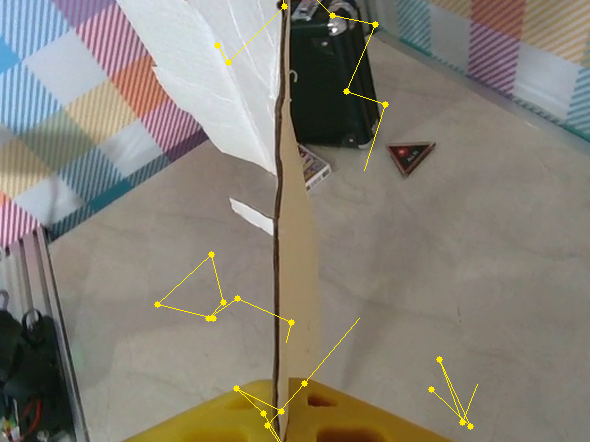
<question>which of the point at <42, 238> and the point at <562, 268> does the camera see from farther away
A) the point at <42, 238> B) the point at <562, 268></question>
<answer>A</answer>
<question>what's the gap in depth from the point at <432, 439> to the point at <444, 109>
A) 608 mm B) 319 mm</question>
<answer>A</answer>
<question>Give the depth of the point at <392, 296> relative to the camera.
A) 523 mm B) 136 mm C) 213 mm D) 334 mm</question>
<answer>A</answer>
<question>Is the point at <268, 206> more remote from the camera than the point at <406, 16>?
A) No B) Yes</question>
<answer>A</answer>
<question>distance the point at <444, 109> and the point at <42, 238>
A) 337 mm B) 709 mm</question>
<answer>B</answer>
